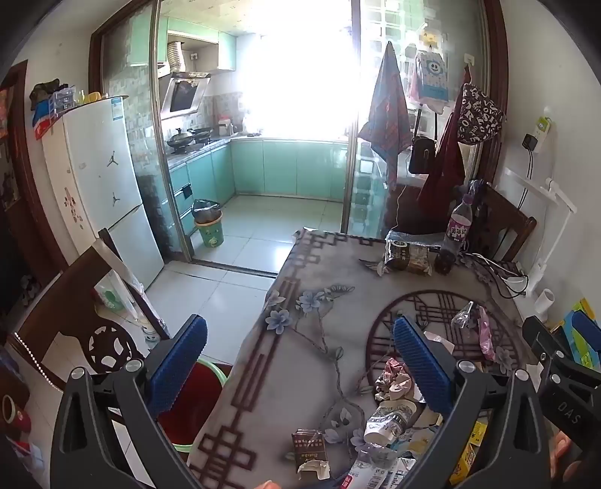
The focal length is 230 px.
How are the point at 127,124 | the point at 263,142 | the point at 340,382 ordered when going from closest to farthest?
the point at 340,382
the point at 127,124
the point at 263,142

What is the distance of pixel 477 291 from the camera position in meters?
0.538

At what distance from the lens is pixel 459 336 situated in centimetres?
42.8

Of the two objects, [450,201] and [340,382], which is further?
[450,201]

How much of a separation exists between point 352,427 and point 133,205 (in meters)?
1.740

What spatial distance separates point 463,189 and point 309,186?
1920mm

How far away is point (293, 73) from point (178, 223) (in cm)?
230.0

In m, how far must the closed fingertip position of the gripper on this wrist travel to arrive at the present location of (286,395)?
0.312

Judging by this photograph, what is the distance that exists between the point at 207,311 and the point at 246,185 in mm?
1901

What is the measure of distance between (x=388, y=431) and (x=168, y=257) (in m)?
2.060

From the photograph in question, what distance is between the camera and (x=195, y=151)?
6.466 ft

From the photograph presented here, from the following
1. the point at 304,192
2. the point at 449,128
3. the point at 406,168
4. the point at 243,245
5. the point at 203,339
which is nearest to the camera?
the point at 203,339

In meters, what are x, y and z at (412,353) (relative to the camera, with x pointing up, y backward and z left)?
(-0.047, -0.091, -0.052)

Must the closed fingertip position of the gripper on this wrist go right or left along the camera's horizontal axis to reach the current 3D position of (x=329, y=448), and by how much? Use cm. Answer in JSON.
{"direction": "right", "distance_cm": 4.6}

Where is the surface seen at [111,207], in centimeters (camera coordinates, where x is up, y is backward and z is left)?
(29.9, -110.1, 122.7)

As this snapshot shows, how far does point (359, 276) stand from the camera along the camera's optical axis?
1.981ft

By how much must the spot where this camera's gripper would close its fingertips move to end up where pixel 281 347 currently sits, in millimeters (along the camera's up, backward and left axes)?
(-155, -306, 39)

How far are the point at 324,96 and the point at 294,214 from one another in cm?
157.2

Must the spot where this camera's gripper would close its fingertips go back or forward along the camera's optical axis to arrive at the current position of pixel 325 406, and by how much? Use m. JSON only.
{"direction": "forward", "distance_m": 0.205}

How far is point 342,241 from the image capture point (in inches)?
28.98

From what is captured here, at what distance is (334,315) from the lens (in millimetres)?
504

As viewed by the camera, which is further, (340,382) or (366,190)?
(366,190)

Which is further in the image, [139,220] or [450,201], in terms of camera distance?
[139,220]

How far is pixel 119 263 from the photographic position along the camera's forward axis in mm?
467

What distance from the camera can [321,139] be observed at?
232.3 centimetres

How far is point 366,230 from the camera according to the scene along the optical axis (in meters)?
1.319

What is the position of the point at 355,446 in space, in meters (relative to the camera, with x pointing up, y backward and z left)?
(-0.315, -0.271, -0.089)
